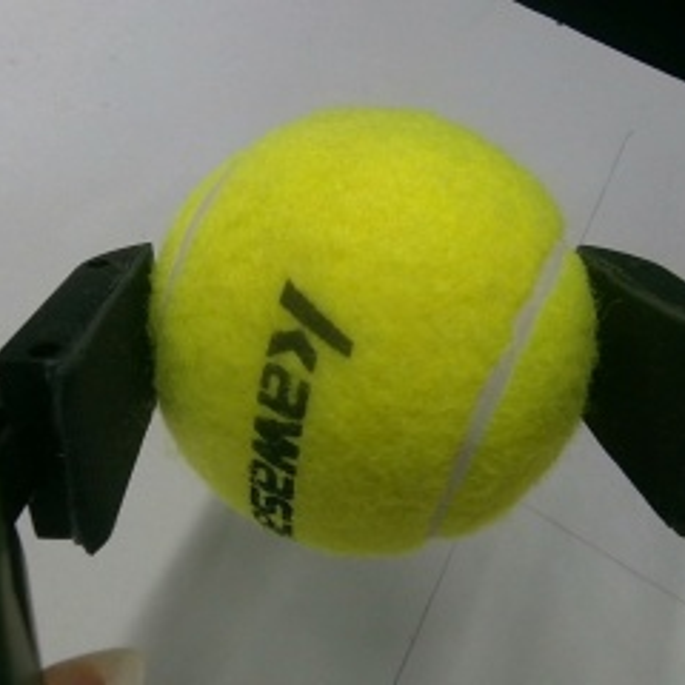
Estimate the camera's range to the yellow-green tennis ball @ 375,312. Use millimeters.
76 millimeters.
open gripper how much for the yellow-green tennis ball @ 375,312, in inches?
2.5 inches.
